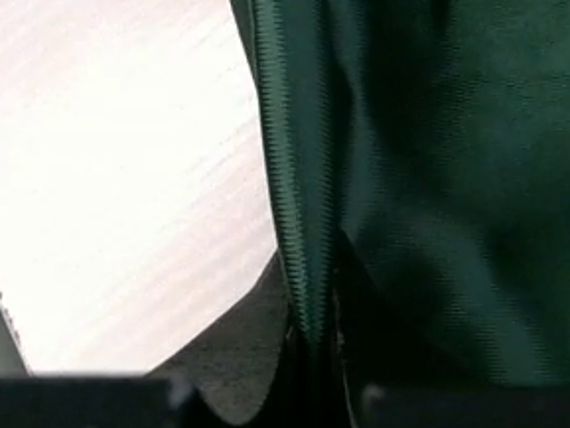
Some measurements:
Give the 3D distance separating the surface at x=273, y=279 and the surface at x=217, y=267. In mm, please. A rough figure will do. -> Around 60 millimeters
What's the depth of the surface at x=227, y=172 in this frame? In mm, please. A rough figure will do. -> Around 177 millimeters
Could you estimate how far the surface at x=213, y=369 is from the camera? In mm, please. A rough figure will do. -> Around 84 millimeters
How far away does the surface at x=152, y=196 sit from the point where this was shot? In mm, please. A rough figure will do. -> Around 183 millimeters
